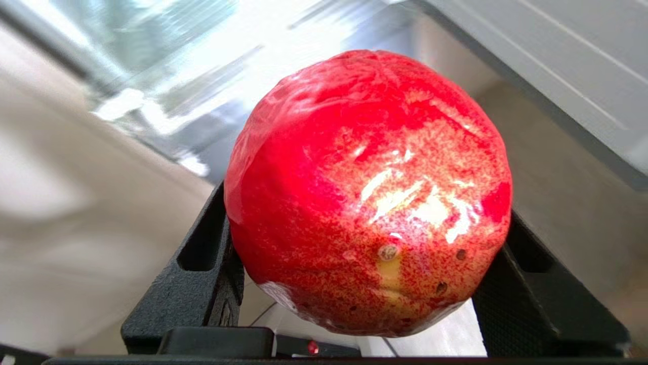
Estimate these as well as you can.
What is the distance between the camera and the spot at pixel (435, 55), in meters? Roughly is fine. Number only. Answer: 0.91
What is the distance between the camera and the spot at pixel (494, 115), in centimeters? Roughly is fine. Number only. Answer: 124
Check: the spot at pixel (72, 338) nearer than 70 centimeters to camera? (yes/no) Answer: No.
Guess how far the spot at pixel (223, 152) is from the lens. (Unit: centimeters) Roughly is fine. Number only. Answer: 74
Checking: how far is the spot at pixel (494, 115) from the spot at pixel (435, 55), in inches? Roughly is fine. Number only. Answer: 19
